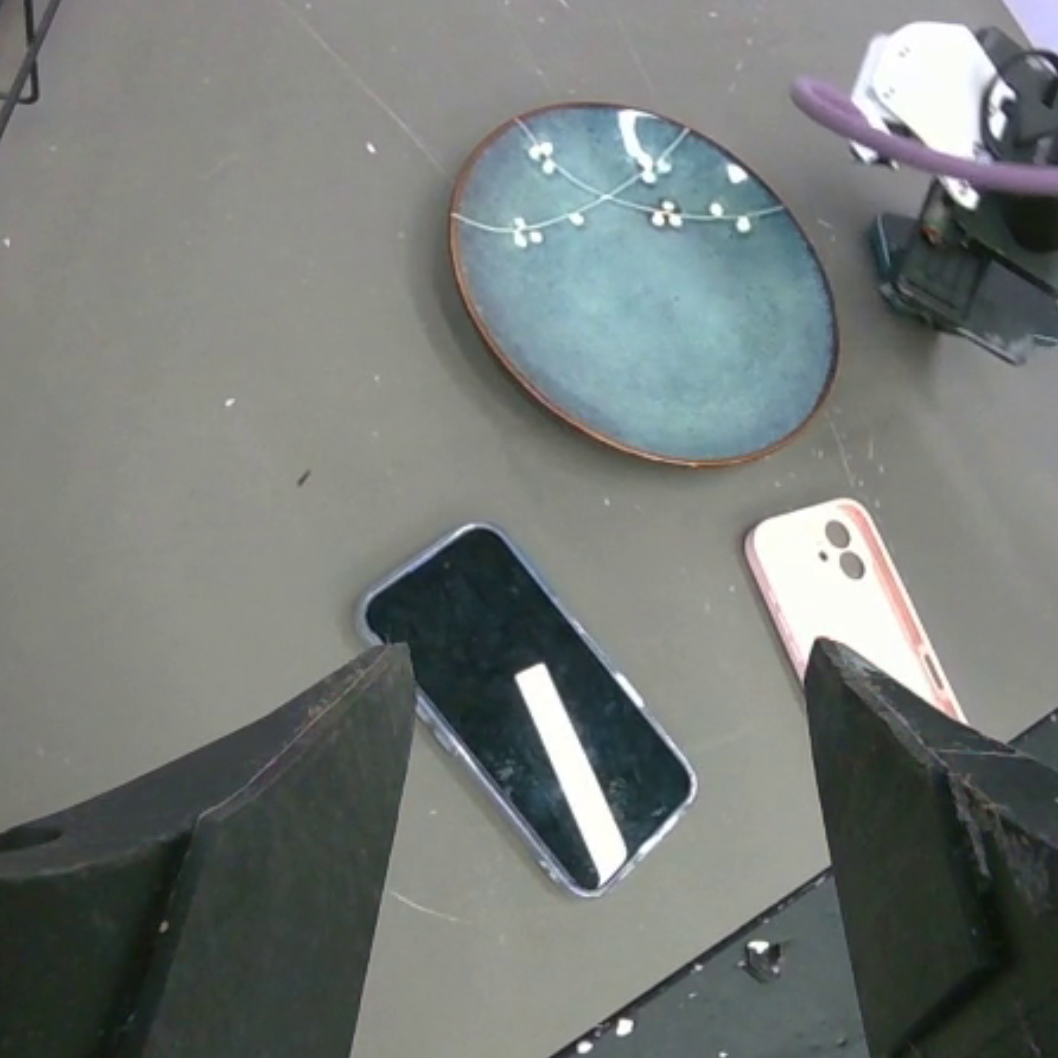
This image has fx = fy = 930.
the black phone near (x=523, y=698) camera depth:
37 centimetres
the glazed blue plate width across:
21 centimetres
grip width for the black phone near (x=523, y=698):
7 centimetres
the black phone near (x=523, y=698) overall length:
15 centimetres
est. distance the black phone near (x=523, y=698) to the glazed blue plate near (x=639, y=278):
23 centimetres
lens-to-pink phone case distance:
47 centimetres
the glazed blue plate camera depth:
48 centimetres
